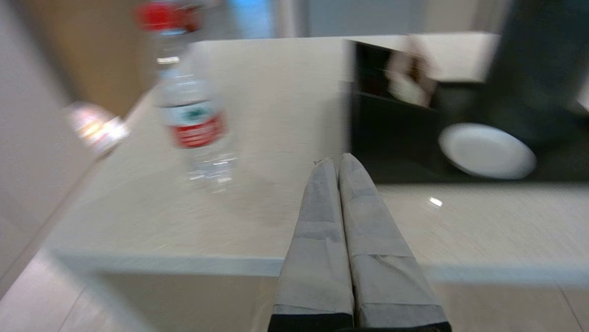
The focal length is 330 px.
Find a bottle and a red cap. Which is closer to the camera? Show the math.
Bottle: at (187, 100), depth: about 34.2 cm
Red cap: at (158, 16), depth: about 30.5 cm
Compare the depths: 30.5 < 34.2
Closer to the camera: red cap
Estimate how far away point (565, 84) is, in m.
0.394
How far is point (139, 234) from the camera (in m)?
0.380
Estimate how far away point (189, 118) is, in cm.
34.9
